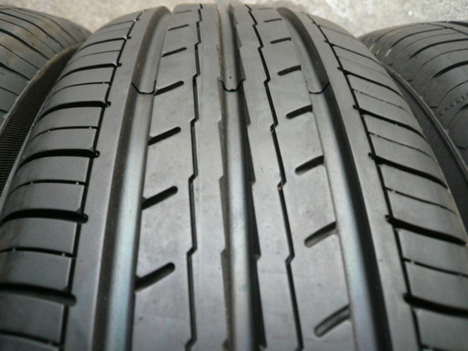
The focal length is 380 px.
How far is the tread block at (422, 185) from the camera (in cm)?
14.4
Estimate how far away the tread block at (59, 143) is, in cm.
14.6
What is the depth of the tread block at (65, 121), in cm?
15.3
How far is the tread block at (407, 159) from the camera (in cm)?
15.2
